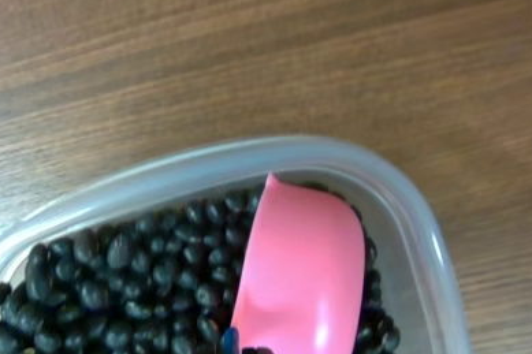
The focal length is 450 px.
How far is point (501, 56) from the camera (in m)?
0.195
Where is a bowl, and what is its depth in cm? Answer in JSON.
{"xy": [424, 301], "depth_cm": 13.7}
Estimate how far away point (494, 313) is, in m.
0.202
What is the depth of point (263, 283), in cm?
13.0
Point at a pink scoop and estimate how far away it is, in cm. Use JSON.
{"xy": [300, 294], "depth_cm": 13.0}
